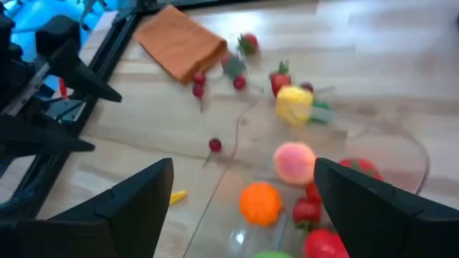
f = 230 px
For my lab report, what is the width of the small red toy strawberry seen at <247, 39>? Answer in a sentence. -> The small red toy strawberry seen at <247, 39> measures 0.033 meters across.
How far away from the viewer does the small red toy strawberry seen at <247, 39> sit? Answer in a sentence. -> In camera coordinates, the small red toy strawberry seen at <247, 39> has a depth of 0.409 meters.
